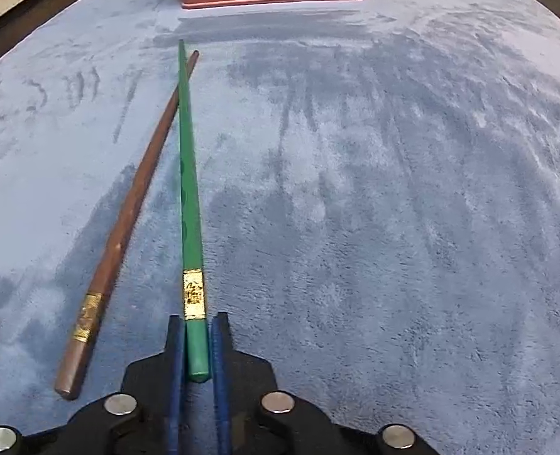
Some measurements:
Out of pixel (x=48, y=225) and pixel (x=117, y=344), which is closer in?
pixel (x=117, y=344)
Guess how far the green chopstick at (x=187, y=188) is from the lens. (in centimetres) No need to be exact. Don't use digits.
sixteen centimetres
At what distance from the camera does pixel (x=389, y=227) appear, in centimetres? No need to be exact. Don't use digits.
fifteen centimetres
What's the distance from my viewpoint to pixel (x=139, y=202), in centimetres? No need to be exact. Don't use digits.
sixteen centimetres
